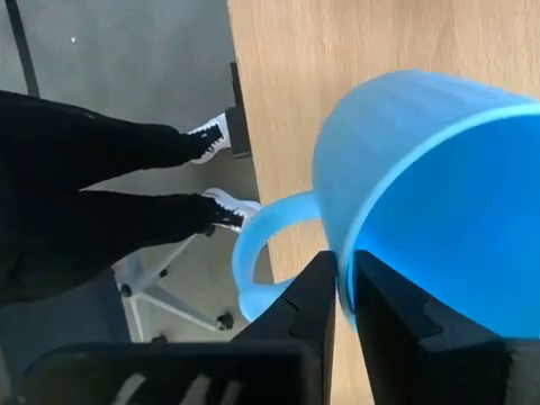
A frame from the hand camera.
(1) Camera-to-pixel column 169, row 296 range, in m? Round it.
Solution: From the look of it, pixel column 169, row 296 is 1.3 m from the camera.
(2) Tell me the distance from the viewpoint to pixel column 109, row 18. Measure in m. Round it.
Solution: Pixel column 109, row 18 lies at roughly 1.3 m from the camera.
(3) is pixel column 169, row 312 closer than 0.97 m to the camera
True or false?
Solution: false
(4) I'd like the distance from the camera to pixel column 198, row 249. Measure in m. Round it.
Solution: The estimated depth of pixel column 198, row 249 from the camera is 1.3 m.
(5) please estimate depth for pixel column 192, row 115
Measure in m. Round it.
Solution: In camera coordinates, pixel column 192, row 115 has a depth of 1.3 m.
